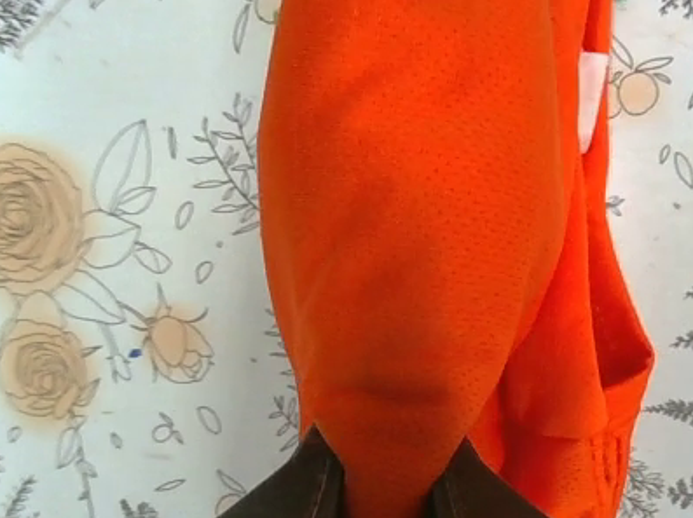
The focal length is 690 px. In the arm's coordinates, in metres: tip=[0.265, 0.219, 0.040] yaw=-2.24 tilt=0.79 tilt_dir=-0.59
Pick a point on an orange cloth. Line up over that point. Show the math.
Orange cloth: pixel (452, 302)
Going straight down, the gripper lands at: (390, 423)
Offset right in the image ~ 0.013 m
Offset up in the image ~ 0.028 m
Image right, in the arm's axes = (cos(yaw), sin(yaw)) = (cos(-2.24), sin(-2.24)) = (-0.620, -0.784)
Image up, in the arm's axes = (-sin(yaw), cos(yaw)) = (0.784, -0.620)
Move = offset right * image right + offset up * image up = 0.013 * (-0.620, -0.784) + 0.028 * (0.784, -0.620) = (0.014, -0.028) m
New position = tip + move = (0.265, 0.219) + (0.014, -0.028) = (0.279, 0.191) m
Length of the move = sqrt(0.014**2 + (-0.028)**2) = 0.031 m
Already lined up (within 0.02 m)? 0.031 >= 0.02, so no
